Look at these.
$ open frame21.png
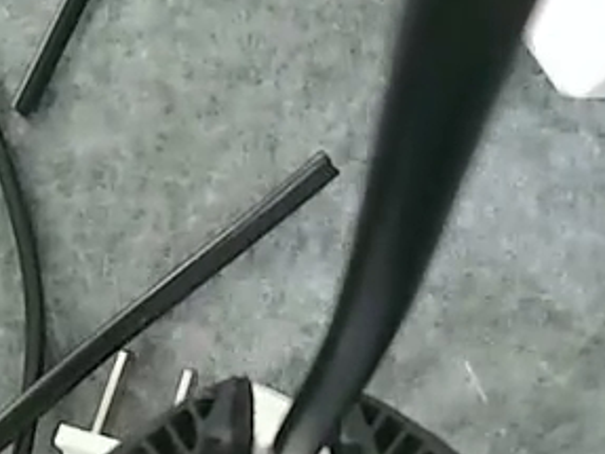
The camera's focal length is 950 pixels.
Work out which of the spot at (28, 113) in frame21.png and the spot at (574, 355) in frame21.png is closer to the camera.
the spot at (574, 355) in frame21.png

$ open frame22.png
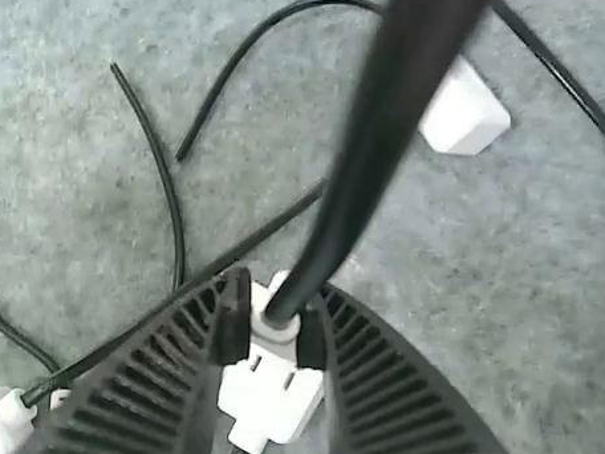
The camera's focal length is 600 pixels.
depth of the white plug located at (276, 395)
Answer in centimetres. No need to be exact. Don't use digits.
twenty centimetres

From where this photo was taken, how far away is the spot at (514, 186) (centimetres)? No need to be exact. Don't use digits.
twenty-three centimetres

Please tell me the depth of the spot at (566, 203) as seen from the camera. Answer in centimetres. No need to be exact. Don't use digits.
twenty-two centimetres

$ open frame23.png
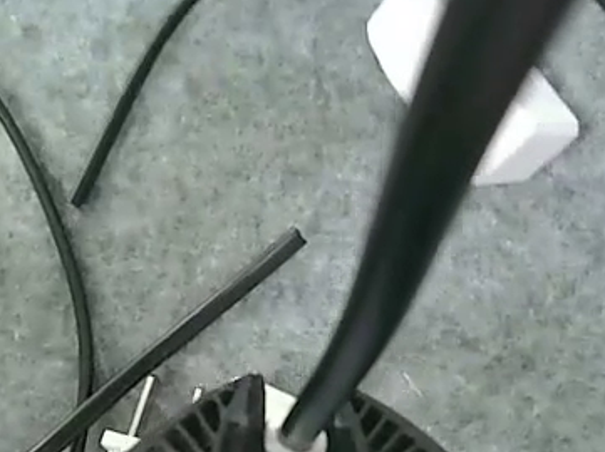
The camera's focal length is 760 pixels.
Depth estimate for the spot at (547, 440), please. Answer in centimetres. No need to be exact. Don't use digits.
eighteen centimetres

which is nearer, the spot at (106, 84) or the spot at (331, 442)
the spot at (331, 442)

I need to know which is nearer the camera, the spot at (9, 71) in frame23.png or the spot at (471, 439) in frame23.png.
the spot at (471, 439) in frame23.png

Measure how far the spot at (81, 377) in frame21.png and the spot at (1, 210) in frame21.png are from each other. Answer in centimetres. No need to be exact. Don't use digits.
four centimetres

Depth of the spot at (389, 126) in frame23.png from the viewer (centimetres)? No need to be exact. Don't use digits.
twenty-two centimetres

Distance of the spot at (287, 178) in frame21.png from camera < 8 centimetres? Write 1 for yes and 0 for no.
0

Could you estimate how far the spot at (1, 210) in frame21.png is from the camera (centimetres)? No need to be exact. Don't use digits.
twenty-one centimetres

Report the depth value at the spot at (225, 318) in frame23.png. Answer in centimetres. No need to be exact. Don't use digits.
twenty-one centimetres

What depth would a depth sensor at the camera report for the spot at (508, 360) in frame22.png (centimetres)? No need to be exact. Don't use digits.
twenty-one centimetres

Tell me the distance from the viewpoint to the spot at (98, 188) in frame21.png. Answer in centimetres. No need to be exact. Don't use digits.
twenty-one centimetres

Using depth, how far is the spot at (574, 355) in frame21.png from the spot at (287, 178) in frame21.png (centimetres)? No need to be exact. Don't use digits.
seven centimetres

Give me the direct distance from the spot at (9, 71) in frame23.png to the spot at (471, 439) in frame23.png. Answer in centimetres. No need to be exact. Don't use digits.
eighteen centimetres

